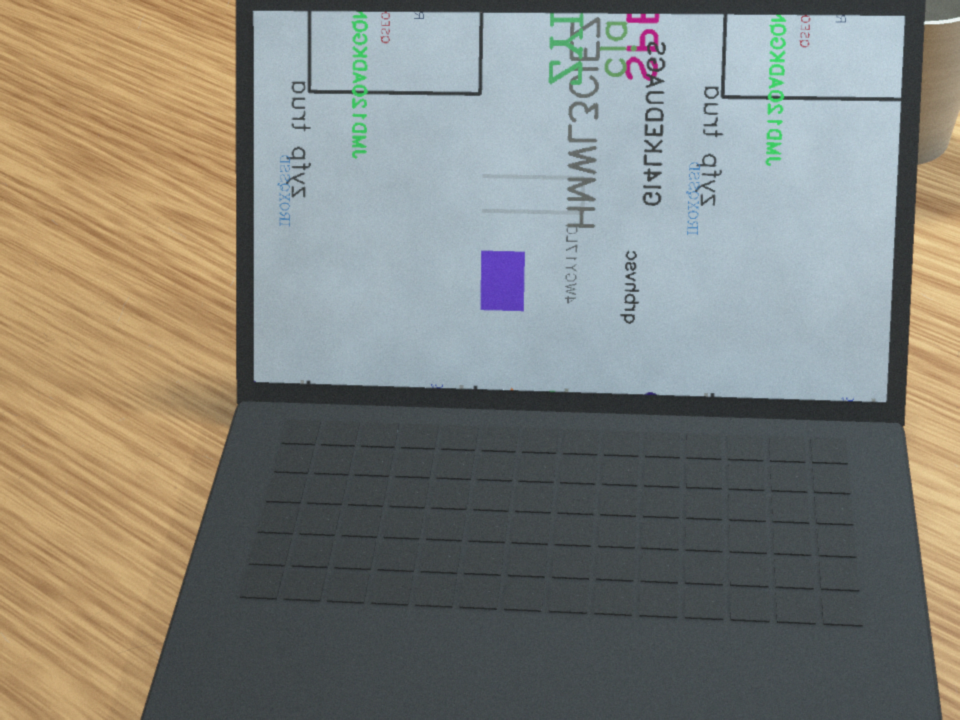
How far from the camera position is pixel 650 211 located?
779 millimetres

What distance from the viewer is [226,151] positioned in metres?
0.999

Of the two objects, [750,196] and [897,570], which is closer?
[897,570]

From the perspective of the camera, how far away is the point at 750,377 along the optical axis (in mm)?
783

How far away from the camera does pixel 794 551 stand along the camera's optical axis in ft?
2.366

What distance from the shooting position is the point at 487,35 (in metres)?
0.777

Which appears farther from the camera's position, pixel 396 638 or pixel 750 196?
pixel 750 196

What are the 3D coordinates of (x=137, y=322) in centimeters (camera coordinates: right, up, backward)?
(-18.1, 2.0, -88.1)

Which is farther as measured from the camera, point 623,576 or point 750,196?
point 750,196

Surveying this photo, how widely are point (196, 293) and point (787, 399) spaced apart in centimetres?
32.3

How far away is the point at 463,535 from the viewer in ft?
2.424

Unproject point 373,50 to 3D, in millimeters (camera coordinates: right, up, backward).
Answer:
(-50, 145, -784)

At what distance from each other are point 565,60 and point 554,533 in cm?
21.9

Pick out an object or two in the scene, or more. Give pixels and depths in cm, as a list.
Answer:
- laptop (566, 368): 79.2 cm

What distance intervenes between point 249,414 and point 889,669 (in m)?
0.322

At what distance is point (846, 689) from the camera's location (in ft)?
2.185

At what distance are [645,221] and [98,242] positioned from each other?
0.331m

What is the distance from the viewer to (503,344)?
31.27 inches
